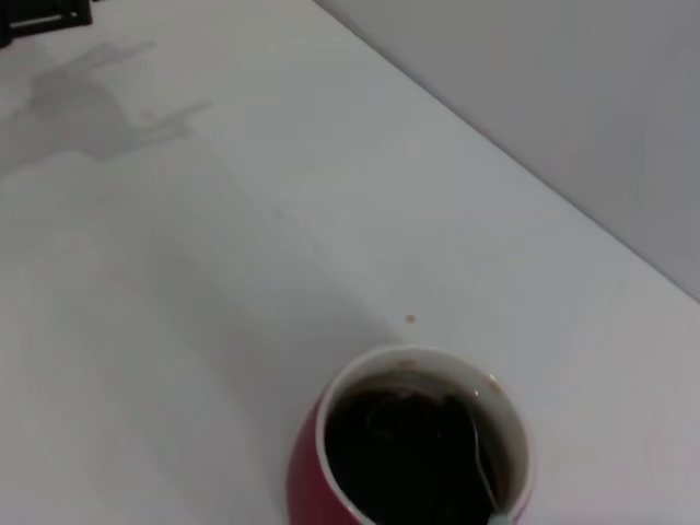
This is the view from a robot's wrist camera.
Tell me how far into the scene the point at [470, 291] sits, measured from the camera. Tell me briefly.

Close to 38 cm.

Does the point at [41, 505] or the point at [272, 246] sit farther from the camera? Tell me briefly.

The point at [272, 246], by depth.

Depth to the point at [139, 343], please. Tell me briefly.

33 cm or so.

